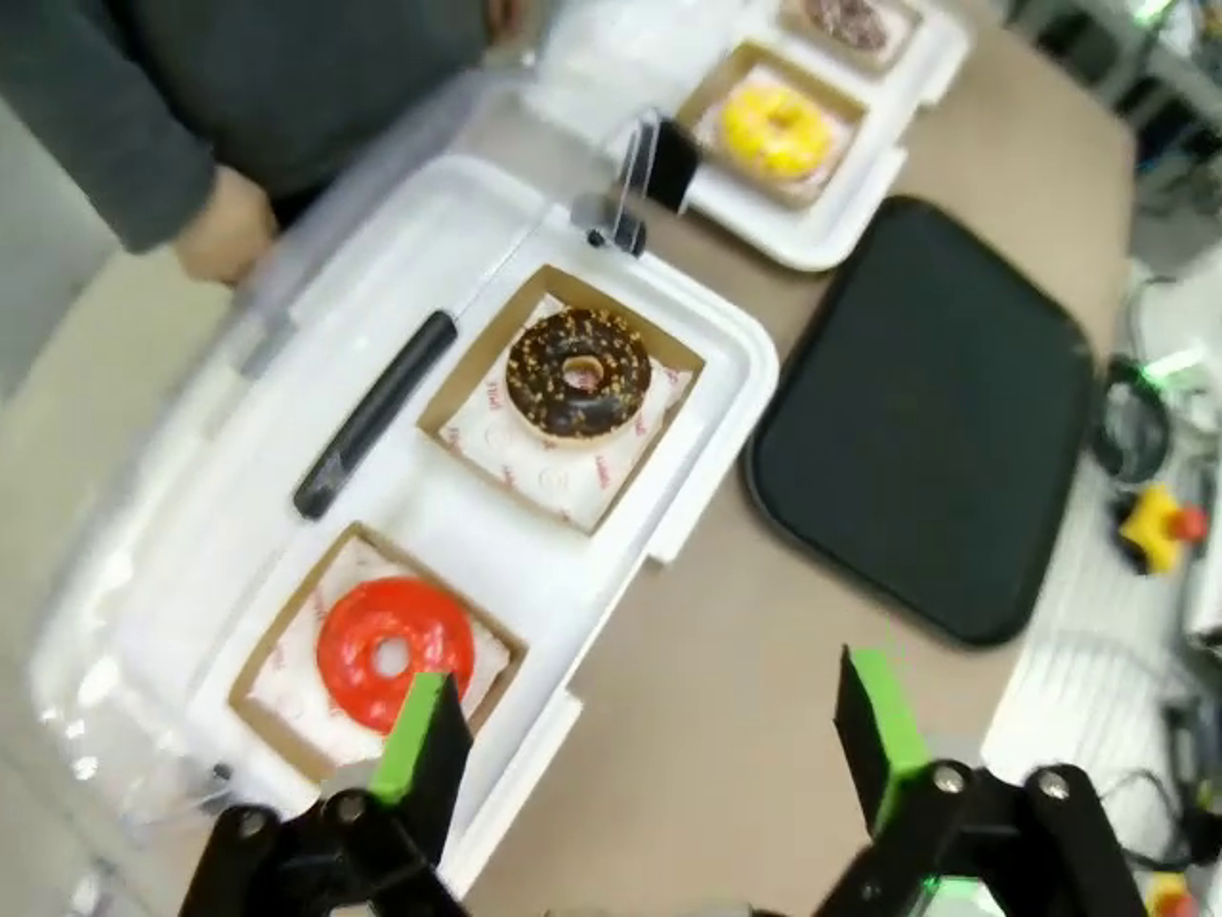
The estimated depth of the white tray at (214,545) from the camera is 25 cm.
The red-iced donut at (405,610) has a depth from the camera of 38 cm.
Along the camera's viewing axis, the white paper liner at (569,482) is 44 cm out.
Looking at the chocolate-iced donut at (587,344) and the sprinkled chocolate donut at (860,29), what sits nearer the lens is the chocolate-iced donut.
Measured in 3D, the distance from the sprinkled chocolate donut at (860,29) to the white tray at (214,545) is 69 cm.
